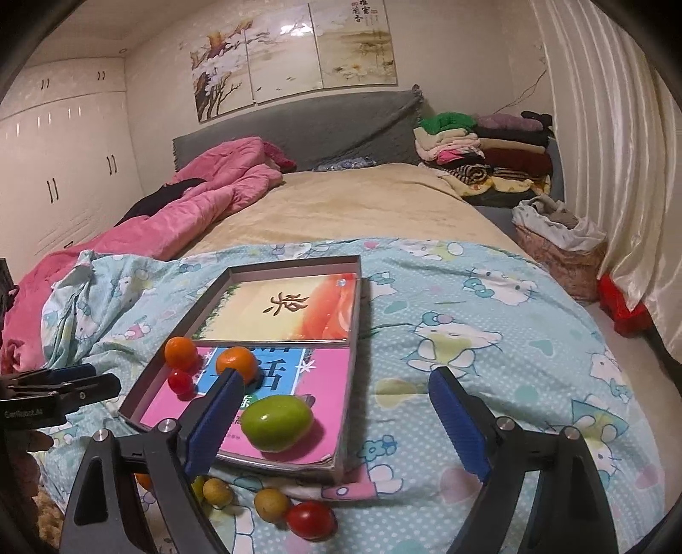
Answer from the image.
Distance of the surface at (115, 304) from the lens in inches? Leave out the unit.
14.5

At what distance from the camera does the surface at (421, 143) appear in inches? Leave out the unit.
60.3

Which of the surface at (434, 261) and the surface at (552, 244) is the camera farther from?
surface at (552, 244)

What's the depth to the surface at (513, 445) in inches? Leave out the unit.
2.3

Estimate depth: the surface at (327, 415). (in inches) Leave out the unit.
7.8

